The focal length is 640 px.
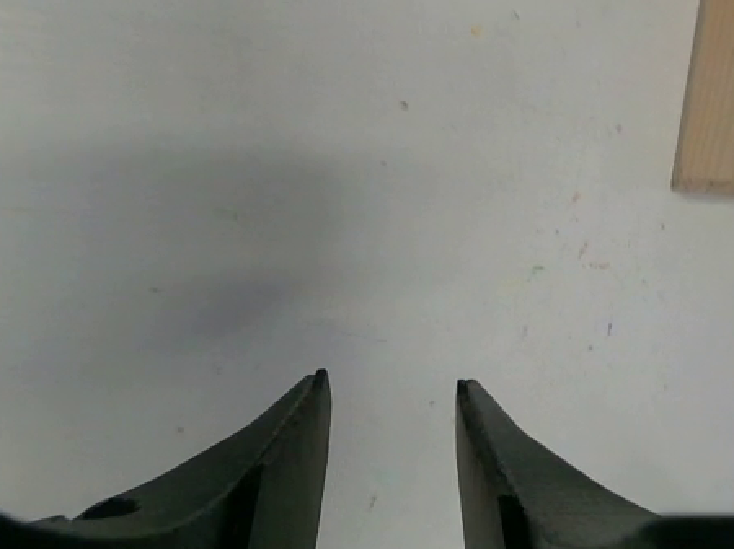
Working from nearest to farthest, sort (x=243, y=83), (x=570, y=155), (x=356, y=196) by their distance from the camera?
(x=243, y=83), (x=356, y=196), (x=570, y=155)

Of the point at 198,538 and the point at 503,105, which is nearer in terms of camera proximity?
the point at 198,538

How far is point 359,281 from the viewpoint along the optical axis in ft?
0.81

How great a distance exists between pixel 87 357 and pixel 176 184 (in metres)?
0.06

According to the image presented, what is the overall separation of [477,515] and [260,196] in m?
0.15

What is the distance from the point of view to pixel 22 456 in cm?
20.0

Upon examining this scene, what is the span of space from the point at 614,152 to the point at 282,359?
18.8cm

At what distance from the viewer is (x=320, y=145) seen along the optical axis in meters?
0.23

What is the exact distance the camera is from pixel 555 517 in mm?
69

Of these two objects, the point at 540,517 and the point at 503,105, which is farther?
the point at 503,105

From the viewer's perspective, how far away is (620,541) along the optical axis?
0.124 ft

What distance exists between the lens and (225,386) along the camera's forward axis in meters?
0.23

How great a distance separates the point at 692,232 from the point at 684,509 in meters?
0.20

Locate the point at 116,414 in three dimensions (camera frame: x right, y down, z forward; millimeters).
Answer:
(-81, 46, 211)

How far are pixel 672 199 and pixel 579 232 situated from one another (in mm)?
72

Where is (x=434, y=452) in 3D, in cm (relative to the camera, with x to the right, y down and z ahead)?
(3.1, 8.1, 28.5)

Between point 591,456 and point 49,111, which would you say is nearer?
point 49,111

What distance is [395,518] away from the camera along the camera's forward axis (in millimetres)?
281

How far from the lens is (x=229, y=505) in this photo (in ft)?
0.25

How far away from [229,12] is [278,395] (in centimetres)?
13.1

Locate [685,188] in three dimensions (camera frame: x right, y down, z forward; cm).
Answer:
(16.8, -4.6, 32.6)

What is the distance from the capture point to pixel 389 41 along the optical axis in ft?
0.77

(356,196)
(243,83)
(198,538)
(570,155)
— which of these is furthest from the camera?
(570,155)
